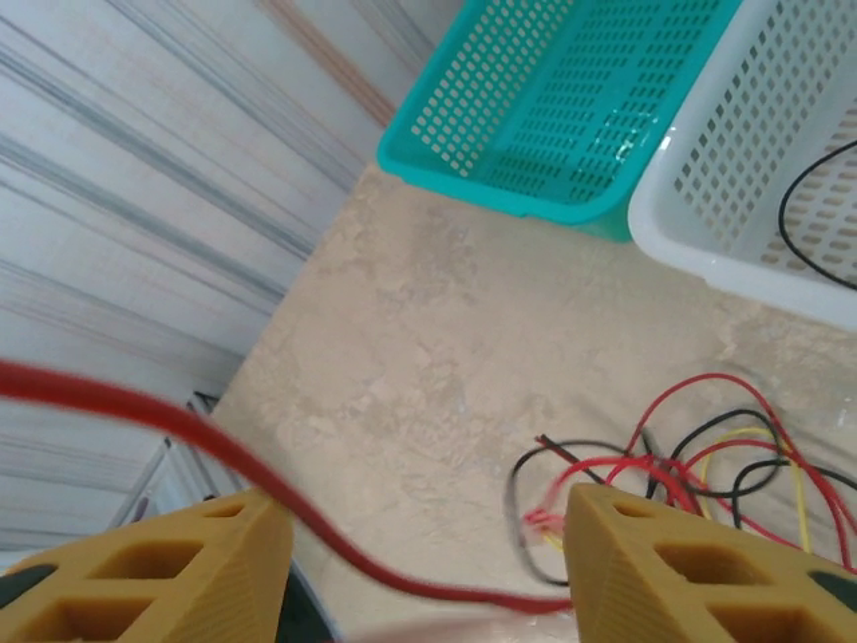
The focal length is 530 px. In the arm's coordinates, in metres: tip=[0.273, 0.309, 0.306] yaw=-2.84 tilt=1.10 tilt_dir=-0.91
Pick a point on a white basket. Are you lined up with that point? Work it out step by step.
White basket: pixel (769, 106)
Where the gripper would land if it went straight down: (724, 587)
Error right in the picture ≈ 0.104 m
Error up in the picture ≈ 0.268 m
Picture right, in the arm's axes = (cos(yaw), sin(yaw)) = (cos(-2.84), sin(-2.84)) = (-0.955, -0.297)
Picture up, in the arm's axes = (-sin(yaw), cos(yaw)) = (0.297, -0.955)
Move = error right * picture right + error up * picture up = 0.104 * (-0.955, -0.297) + 0.268 * (0.297, -0.955) = (-0.020, -0.287) m
New position = tip + move = (0.273, 0.309) + (-0.020, -0.287) = (0.253, 0.022) m
Distance to move = sqrt((-0.020)^2 + (-0.287)^2) = 0.288 m
Lined up (within 0.02 m)? 0.288 >= 0.02, so no
